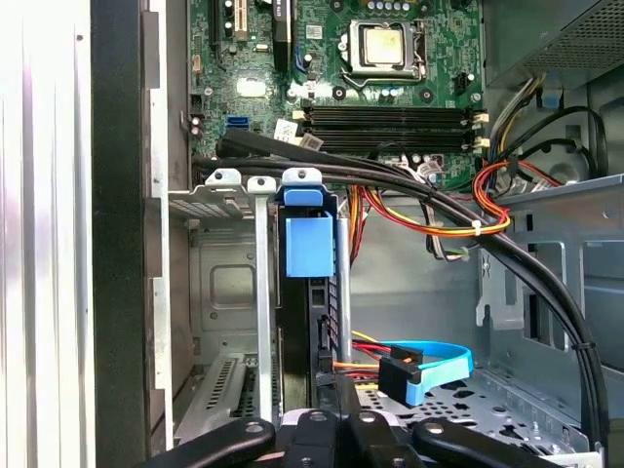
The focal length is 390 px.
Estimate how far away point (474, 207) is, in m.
0.319
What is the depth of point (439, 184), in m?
0.322
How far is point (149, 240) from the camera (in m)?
0.151
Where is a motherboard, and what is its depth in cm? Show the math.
Location: (361, 75)
Endpoints: (190, 94), (481, 94)
Size in pixels = 481 − 190 = 291 px
Real size ≈ 24.1 cm
Distance from the camera = focal length × real size / size in pixels = 390 × 24.1 / 291 = 32.3 cm
